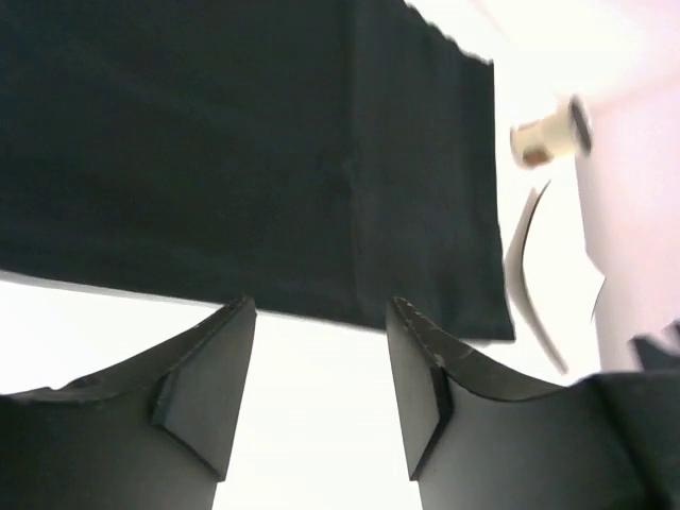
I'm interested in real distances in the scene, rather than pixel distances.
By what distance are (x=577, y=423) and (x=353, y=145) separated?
0.319m

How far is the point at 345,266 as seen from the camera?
31.3 cm

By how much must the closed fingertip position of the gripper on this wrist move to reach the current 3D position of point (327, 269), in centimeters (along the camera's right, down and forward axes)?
(-0.5, -1.0, 15.2)

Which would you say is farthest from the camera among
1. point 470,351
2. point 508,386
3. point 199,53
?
point 199,53

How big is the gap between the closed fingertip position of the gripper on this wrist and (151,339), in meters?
0.125

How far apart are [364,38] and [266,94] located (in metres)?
0.132

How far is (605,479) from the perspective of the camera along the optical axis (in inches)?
1.48

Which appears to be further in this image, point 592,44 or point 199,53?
point 592,44

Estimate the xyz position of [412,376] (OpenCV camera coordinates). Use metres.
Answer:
(0.018, 0.030, 0.107)

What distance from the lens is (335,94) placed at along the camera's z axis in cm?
33.4

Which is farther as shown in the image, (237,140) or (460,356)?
(237,140)

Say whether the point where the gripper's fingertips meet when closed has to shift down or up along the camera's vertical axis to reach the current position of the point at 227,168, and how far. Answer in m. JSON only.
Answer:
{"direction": "up", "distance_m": 0.075}

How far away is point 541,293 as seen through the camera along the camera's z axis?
21.72 inches

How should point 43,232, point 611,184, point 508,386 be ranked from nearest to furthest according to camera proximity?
point 508,386 → point 43,232 → point 611,184

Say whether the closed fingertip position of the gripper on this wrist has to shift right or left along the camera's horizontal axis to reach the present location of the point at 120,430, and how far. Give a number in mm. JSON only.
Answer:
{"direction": "left", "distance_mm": 25}

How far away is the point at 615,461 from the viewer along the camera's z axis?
3.6 centimetres

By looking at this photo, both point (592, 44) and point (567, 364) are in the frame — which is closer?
point (567, 364)

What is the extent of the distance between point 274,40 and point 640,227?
0.702 meters

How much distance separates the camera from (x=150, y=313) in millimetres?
225

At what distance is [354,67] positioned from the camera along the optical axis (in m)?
0.353

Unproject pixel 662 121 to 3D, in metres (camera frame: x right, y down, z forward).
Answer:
(0.552, -0.241, 0.710)

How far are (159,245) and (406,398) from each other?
0.168 meters

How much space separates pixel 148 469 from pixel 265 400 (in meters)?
0.203

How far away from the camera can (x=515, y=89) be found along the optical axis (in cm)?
60.7

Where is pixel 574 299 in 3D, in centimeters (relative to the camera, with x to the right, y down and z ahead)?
(35.2, 5.8, 62.7)

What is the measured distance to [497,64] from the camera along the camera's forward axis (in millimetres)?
578
